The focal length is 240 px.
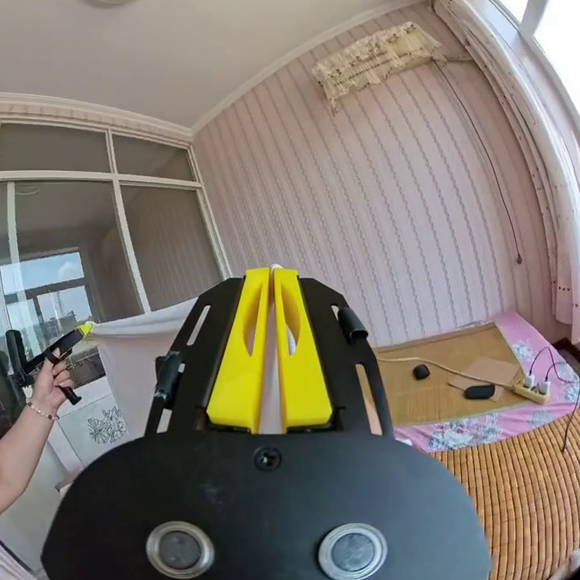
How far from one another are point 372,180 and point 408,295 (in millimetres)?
893

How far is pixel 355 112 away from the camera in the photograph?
154.4 centimetres

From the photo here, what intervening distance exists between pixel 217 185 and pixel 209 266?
2.686ft

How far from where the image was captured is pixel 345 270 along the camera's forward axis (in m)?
1.873

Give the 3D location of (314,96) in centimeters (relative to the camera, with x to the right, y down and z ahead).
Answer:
(24.6, -161.4, 163.2)

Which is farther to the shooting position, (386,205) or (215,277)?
(215,277)

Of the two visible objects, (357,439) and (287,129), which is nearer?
(357,439)

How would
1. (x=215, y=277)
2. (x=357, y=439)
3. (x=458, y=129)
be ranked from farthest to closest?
(x=215, y=277), (x=458, y=129), (x=357, y=439)

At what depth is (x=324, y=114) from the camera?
64.73 inches

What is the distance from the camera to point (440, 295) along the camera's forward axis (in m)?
1.619

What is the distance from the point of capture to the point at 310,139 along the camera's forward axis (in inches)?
68.70

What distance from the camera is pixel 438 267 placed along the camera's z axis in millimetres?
1588

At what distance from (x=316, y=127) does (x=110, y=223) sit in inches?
73.25

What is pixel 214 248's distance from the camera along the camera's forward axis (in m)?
2.263

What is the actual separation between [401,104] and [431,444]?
211.2 centimetres

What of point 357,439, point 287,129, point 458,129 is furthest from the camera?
point 287,129

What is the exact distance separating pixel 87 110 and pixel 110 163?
1.890 ft

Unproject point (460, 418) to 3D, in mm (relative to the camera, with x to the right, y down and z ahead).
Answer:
(788, 597, 883)

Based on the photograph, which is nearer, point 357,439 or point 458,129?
point 357,439

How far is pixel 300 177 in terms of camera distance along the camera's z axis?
6.064ft

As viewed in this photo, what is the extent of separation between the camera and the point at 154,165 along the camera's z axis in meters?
1.955

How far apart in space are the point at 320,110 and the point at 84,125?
204.7cm

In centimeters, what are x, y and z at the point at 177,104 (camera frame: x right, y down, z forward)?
(-111.4, -185.8, 181.8)
